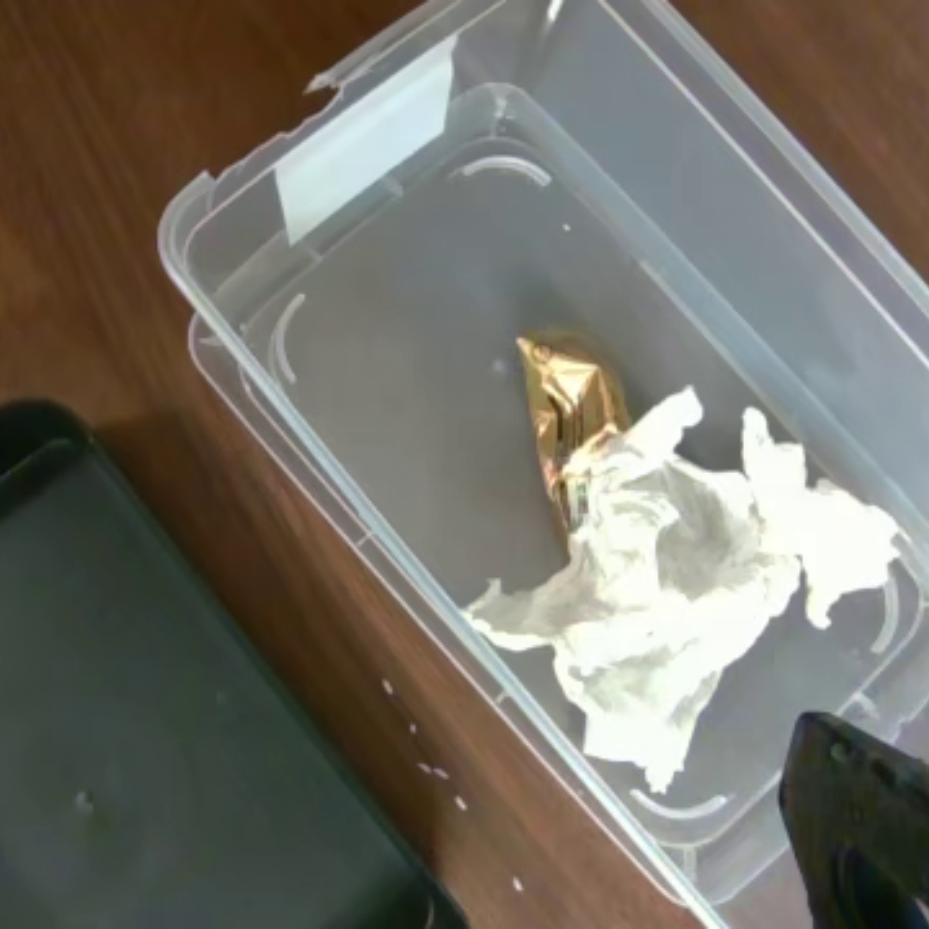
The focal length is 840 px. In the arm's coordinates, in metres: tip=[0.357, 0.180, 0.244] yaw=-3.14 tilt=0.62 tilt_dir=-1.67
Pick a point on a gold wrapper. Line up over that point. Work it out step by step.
Gold wrapper: at (574, 388)
Where the gripper would land: (337, 643)
Offset right in the picture ≈ 0.091 m
Offset up in the picture ≈ 0.101 m
Picture right, in the arm's axes = (cos(yaw), sin(yaw)) = (cos(-3.14), sin(-3.14)) = (-1.000, -0.002)
Picture up, in the arm's axes = (-sin(yaw), cos(yaw)) = (0.002, -1.000)
Move = offset right * picture right + offset up * picture up = 0.091 * (-1.000, -0.002) + 0.101 * (0.002, -1.000) = (-0.091, -0.101) m
New position = tip + move = (0.357, 0.180) + (-0.091, -0.101) = (0.266, 0.079) m
Distance to move = sqrt((-0.091)^2 + (-0.101)^2) = 0.136 m
Already lined up (within 0.02 m)? 0.136 >= 0.02, so no
